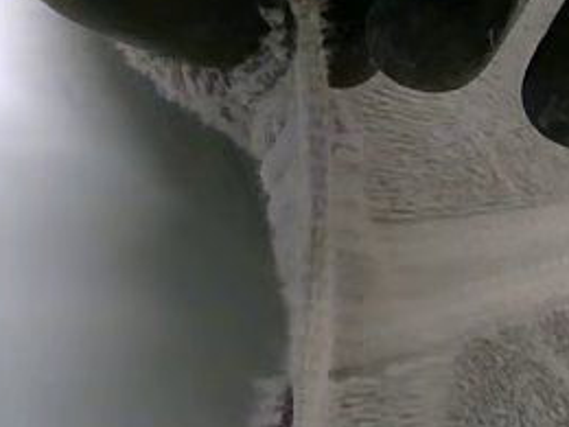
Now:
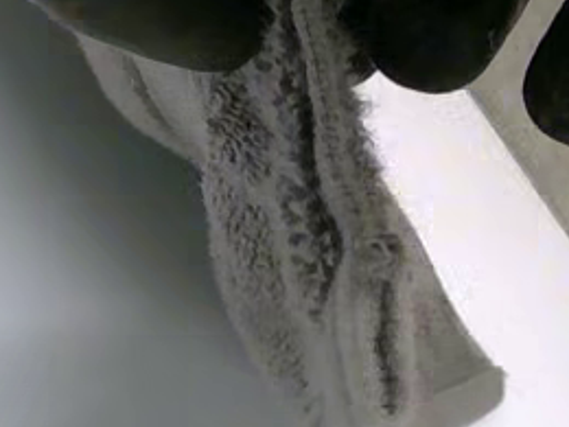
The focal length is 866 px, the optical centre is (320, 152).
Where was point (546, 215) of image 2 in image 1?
out of view
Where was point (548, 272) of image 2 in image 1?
out of view
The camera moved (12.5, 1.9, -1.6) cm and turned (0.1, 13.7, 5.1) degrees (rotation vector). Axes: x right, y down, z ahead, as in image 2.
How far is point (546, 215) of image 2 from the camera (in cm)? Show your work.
Same point in image 1: out of view, so can't triangulate
Depth by eye ≈ 63.7 cm
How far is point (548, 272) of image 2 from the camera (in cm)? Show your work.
Same point in image 1: out of view, so can't triangulate
Depth by eye ≈ 58.2 cm
